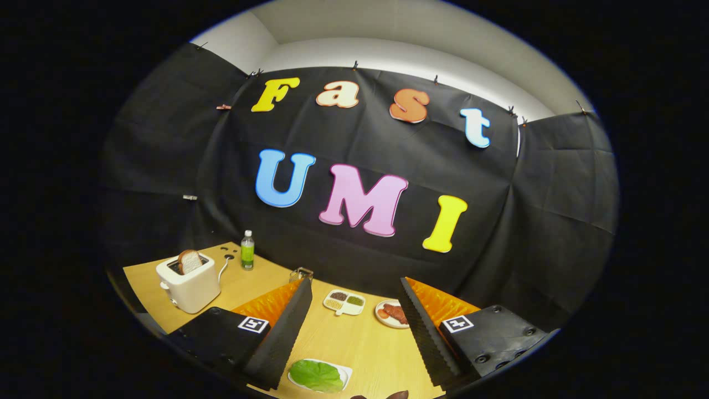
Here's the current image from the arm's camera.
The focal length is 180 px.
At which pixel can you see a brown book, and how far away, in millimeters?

I can't tell, because I don't see any brown book.

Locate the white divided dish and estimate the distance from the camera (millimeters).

(344, 302), 630 mm

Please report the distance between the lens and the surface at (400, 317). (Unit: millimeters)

Somewhere near 555 mm.

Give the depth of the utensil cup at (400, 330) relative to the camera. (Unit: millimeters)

No utensil cup in view, so I can't say.

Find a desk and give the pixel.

(365, 340)

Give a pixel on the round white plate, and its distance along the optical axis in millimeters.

(392, 313), 585 mm

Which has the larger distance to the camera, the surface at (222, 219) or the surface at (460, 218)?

The surface at (222, 219).

